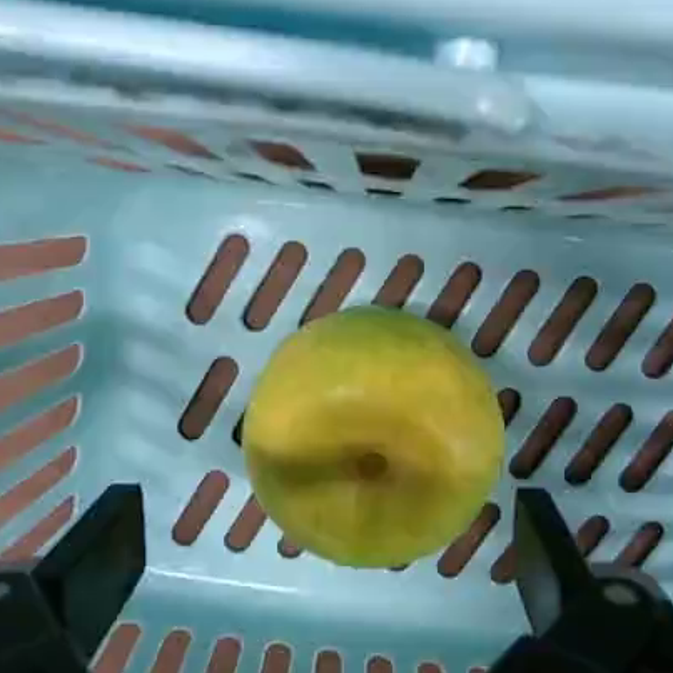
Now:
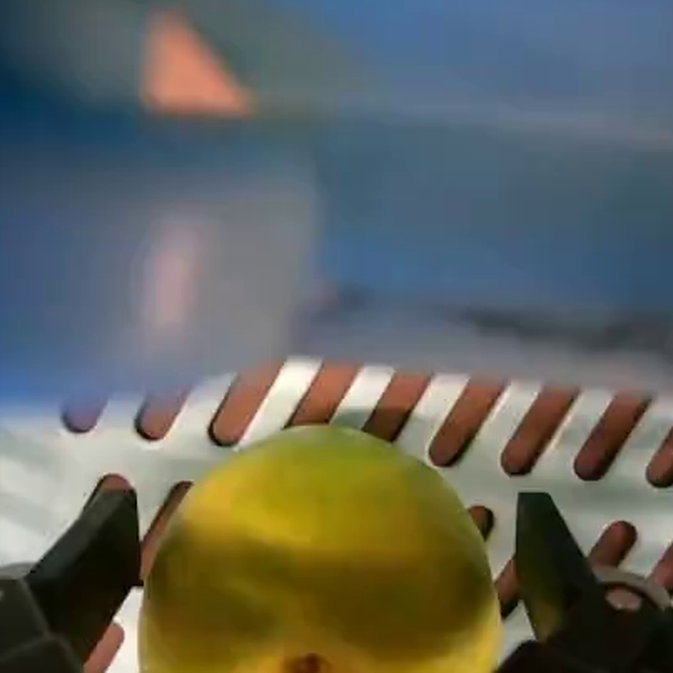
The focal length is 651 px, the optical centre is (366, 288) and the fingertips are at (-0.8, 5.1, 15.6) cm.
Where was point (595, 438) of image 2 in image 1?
[602, 337]
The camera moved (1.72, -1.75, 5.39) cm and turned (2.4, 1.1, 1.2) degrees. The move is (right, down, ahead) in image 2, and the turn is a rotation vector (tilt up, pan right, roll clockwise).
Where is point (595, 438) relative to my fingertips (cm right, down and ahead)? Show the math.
In image 1: (602, 337)
Lens distortion: small
With the camera's turn undone = (602, 337) rotated by (-2.4, -1.1, -1.2) degrees = (590, 359)
Shift in y = 359 - 438 = -79 px
Pixels from centre = 359 - 288 = 71 px
Depth = (focal length * move down - pixels from centre * move ahead) / shift = (651 * (-1.75) - 71 * 5.39) / (-79) = (-1139.25 - 382.69) / (-79) = -1521.94 / (-79) = 19.3 cm
Right of the camera = (x - centre x) * depth / focal length = (595 - 366) * 19.3 / 651 = 6.8 cm
Down from the camera = (y - centre y) * depth / focal length = (438 - 288) * 19.3 / 651 = 4.4 cm
From the fingertips = (right, down, depth) - fingertips = (6.8, 4.4, 19.3) - (-0.8, 5.1, 15.6) = (7.6, -0.7, 3.7) cm
Between the fingers? no
